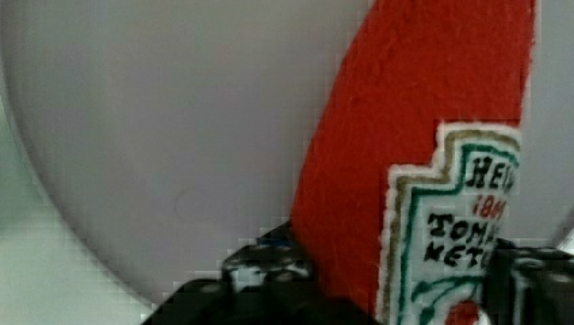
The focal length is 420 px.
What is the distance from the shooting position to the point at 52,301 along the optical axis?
0.554 ft

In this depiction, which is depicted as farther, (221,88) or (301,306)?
(221,88)

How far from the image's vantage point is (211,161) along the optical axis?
16.6 cm

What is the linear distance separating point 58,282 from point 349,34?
151 millimetres

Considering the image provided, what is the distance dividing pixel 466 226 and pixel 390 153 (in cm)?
3.2

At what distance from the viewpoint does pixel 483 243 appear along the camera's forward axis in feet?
0.431

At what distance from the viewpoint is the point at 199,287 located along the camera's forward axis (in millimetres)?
103

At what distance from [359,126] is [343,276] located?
4.9 cm

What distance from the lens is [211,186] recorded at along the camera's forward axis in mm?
167

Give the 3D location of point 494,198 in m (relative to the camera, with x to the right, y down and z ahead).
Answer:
(0.062, 0.012, 0.128)

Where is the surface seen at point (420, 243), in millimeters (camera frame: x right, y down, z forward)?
(39, 26, 128)

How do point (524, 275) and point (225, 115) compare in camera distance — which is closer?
point (524, 275)

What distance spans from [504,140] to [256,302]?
8.6 cm

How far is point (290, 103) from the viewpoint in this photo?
16.4cm

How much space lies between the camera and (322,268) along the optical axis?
0.451 ft

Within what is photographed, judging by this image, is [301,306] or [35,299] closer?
[301,306]

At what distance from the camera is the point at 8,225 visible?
0.163 meters

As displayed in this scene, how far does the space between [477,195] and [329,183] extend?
0.147 feet

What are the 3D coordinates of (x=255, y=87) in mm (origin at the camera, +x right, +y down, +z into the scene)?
(-15, -28, 162)

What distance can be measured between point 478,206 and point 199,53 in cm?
11.1

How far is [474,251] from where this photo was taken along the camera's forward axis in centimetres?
13.1
